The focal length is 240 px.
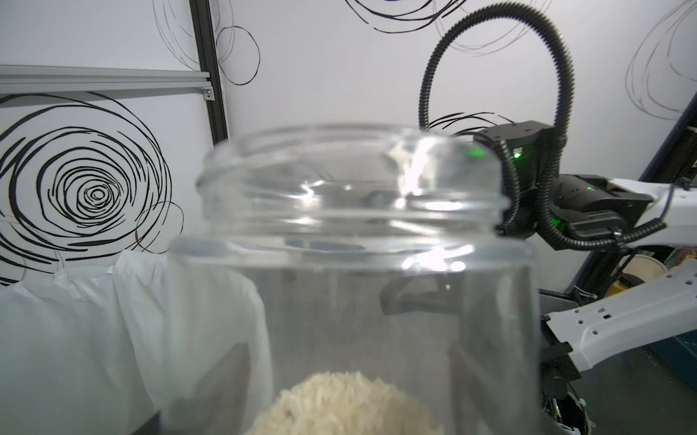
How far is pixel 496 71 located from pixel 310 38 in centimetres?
39.8

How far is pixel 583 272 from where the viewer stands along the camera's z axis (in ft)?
1.968

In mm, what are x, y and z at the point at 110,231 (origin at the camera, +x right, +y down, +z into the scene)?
(-452, 19, 464)

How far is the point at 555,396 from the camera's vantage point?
0.355m

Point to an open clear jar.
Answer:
(350, 226)

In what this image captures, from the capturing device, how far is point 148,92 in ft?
1.605

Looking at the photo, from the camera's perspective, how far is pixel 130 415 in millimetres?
267

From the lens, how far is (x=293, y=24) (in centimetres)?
53.6

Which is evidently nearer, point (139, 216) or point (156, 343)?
point (156, 343)

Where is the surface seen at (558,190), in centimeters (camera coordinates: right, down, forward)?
(22.4, -3.0, 25.5)

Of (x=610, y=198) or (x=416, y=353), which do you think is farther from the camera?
(x=610, y=198)

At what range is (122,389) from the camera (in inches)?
9.92

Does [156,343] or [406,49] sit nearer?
[156,343]

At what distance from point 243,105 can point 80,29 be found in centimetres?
30.1

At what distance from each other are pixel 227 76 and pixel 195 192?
0.293 m

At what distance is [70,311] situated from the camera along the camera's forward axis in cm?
21.2

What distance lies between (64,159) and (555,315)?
0.797m

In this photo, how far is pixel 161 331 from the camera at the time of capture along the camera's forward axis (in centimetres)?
23.3
